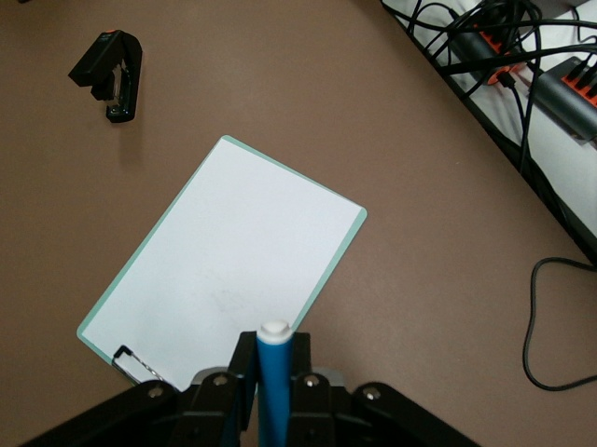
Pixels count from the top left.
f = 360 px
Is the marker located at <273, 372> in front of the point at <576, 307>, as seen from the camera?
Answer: yes
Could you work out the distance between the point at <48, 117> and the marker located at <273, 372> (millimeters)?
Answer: 586 mm
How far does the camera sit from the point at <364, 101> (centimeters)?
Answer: 47.4 cm
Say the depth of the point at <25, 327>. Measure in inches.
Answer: 17.3 in
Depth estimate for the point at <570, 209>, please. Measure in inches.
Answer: 16.0 in
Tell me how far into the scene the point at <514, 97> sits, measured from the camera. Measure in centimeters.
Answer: 45.4 cm
